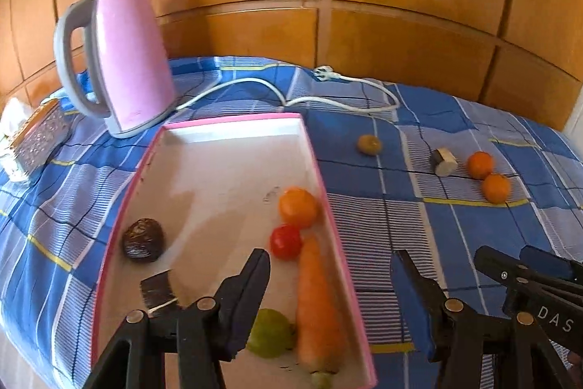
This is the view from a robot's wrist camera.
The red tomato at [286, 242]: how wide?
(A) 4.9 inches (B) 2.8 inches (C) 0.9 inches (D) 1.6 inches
C
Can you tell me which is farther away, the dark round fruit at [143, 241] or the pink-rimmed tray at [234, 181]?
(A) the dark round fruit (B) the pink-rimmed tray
B
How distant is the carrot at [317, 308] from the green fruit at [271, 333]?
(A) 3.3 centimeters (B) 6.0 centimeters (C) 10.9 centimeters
A
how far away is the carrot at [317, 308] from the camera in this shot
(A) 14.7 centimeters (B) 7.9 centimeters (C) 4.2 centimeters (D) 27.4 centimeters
A
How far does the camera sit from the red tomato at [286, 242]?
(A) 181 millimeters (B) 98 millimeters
A
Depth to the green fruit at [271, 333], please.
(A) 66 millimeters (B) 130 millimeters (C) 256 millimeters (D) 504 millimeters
B
